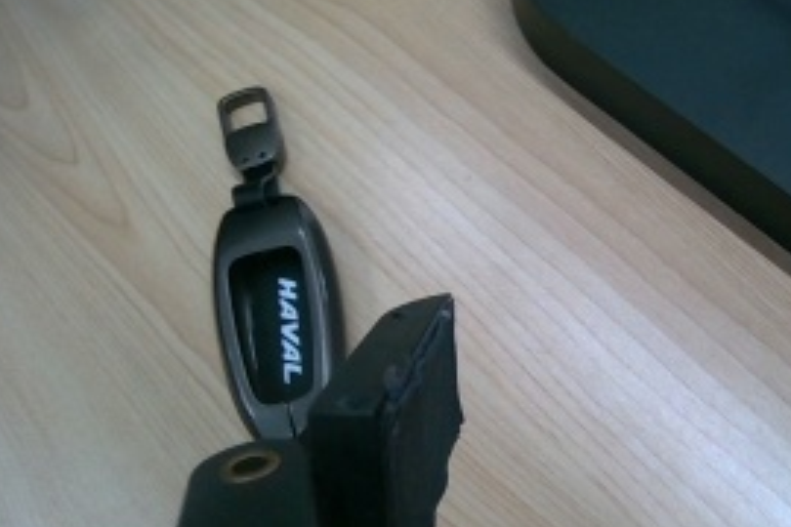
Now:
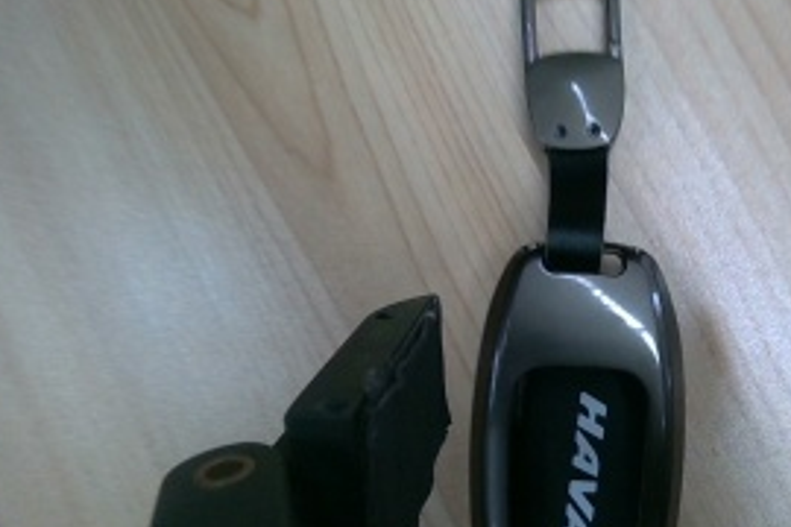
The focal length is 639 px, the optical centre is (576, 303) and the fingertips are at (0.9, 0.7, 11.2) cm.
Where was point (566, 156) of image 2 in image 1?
[251, 170]
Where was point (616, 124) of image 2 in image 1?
[274, 148]
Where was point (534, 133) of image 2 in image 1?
[236, 168]
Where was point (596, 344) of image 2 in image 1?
[270, 238]
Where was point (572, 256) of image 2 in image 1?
[249, 205]
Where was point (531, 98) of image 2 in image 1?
[227, 150]
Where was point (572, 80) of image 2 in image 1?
[248, 137]
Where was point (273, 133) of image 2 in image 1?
[91, 214]
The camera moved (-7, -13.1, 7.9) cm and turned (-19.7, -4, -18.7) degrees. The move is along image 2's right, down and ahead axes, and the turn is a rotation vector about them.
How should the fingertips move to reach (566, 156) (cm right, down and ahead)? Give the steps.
In image 1: (251, 170)
Lens distortion: small
Corrected for the turn = (251, 170) rotated by (19.7, 4, 18.7) degrees = (360, -187)
Parallax in y = -187 - 156 = -343 px
Pixels from centre = -187 - 303 = -490 px
Depth = (focal length × move down - pixels from centre × move ahead) / parallax = (639 × (-13.1) - (-490) × 7.9) / (-343) = (-8370.9 - (-3871)) / (-343) = -4499.9 / (-343) = 13.1 cm
Right of the camera = (x - centre x) × depth / focal length = (566 - 576) × 13.1 / 639 = -0.2 cm
Down from the camera = (y - centre y) × depth / focal length = (156 - 303) × 13.1 / 639 = -3.0 cm
Offset = (right, down, depth) - fingertips = (-0.2, -3.0, 13.1) - (0.9, 0.7, 11.2) = (-1.1, -3.7, 1.9) cm
Between the fingers? no
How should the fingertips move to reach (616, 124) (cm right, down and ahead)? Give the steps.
In image 1: (274, 148)
Lens distortion: small
Corrected for the turn = (274, 148) rotated by (19.7, 4, 18.7) degrees = (390, -208)
Parallax in y = -208 - 124 = -332 px
Pixels from centre = -208 - 303 = -511 px
Depth = (focal length × move down - pixels from centre × move ahead) / parallax = (639 × (-13.1) - (-511) × 7.9) / (-332) = (-8370.9 - (-4036.9)) / (-332) = -4334 / (-332) = 13.1 cm
Right of the camera = (x - centre x) × depth / focal length = (616 - 576) × 13.1 / 639 = 0.8 cm
Down from the camera = (y - centre y) × depth / focal length = (124 - 303) × 13.1 / 639 = -3.7 cm
Offset = (right, down, depth) - fingertips = (0.8, -3.7, 13.1) - (0.9, 0.7, 11.2) = (-0.1, -4.4, 1.9) cm
Between the fingers? no
